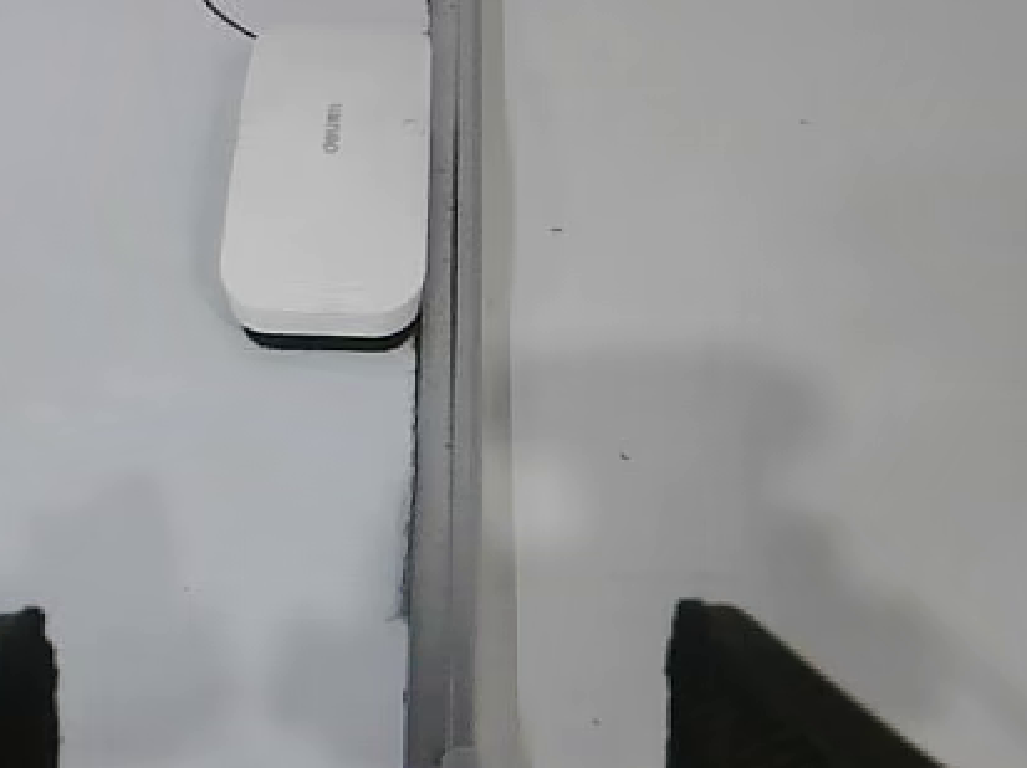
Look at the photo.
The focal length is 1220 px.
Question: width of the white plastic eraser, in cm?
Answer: About 6.1 centimeters.

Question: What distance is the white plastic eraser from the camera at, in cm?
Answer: About 37.5 centimeters.

